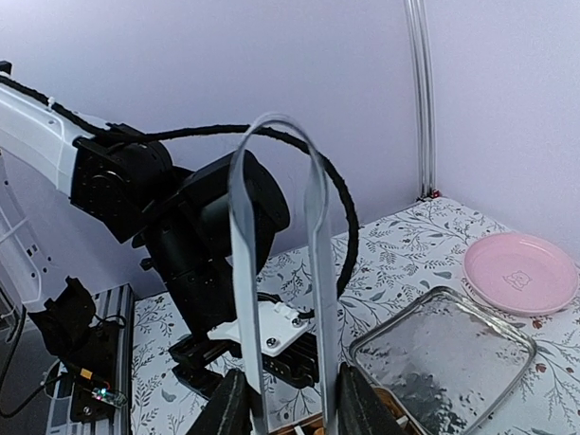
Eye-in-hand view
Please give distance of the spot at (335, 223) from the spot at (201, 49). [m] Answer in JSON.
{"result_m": 0.444}
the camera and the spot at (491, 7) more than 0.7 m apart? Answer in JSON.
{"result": false}
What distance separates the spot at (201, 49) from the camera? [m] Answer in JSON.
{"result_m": 0.482}
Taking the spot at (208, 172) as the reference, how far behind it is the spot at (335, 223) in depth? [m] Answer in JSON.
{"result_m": 0.473}
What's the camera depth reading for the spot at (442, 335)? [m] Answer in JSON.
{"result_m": 0.365}
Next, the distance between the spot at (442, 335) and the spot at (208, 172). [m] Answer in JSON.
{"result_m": 0.343}
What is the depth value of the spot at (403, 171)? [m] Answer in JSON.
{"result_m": 0.734}
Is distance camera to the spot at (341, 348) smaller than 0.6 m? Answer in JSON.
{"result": true}
